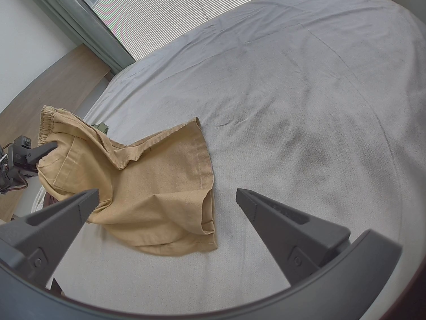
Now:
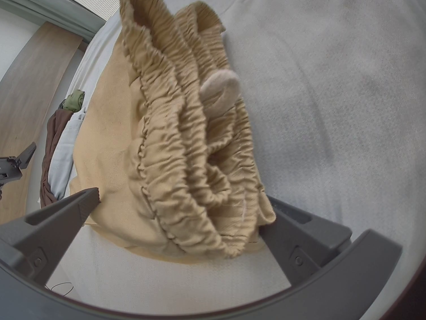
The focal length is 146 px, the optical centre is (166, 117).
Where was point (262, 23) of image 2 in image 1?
[238, 144]
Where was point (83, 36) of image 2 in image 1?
[111, 67]
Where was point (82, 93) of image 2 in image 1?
[106, 127]
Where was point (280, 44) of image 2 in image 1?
[241, 161]
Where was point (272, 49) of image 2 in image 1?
[236, 163]
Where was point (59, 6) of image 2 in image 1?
[99, 36]
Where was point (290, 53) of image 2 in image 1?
[243, 168]
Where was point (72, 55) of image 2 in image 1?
[98, 81]
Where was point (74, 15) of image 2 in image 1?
[109, 47]
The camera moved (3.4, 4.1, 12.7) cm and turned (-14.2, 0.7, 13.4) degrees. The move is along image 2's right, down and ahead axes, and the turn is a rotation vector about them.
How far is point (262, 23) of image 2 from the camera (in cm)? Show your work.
In image 1: (238, 144)
Lens distortion: too large to triangulate
Depth by eye: about 9.7 cm
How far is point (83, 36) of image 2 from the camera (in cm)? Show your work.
In image 1: (111, 67)
Lens distortion: too large to triangulate
Depth by eye: about 108.3 cm
